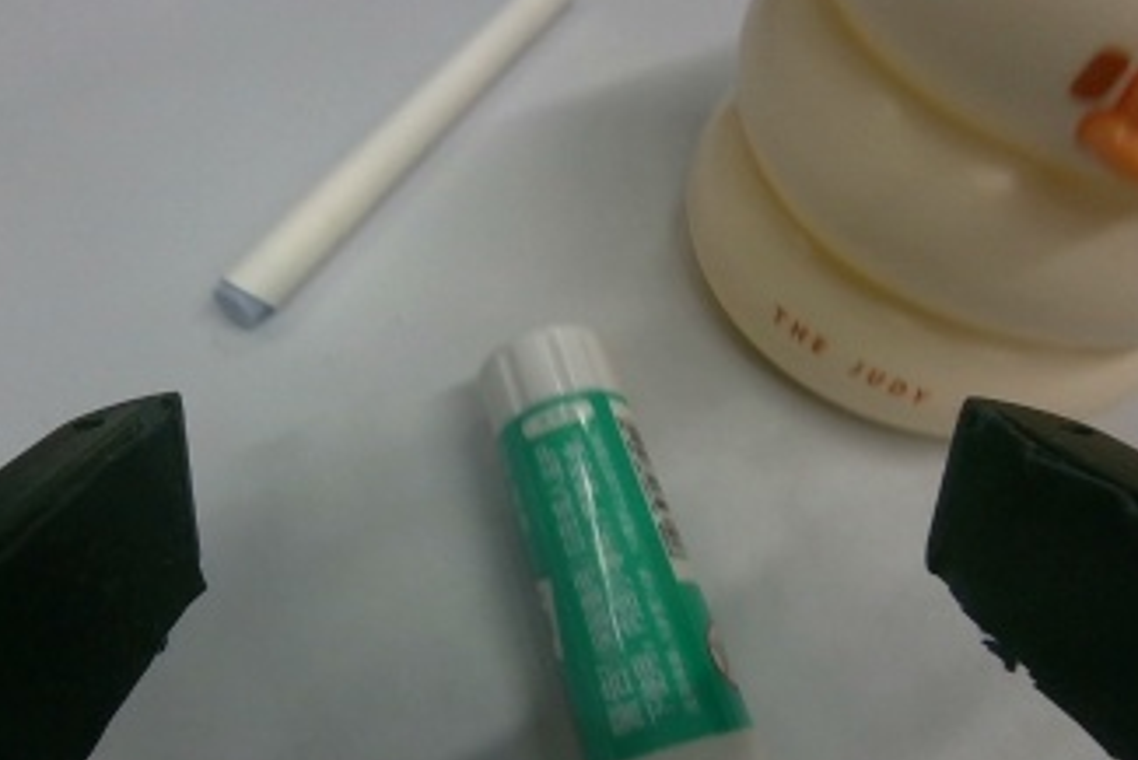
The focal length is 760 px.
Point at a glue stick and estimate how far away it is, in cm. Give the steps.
Location: (614, 590)
Edge pixels: (546, 610), (688, 562)
Size in pixels = sqrt((688 - 546)^2 + (610 - 562)^2) = 150 px
Actual size ≈ 2.3 cm
Depth = focal length * actual size / size in pixels = 760 * 2.3 / 150 = 11.7 cm
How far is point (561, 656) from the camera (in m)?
0.115
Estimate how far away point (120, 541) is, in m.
0.074
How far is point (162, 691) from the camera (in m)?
0.125
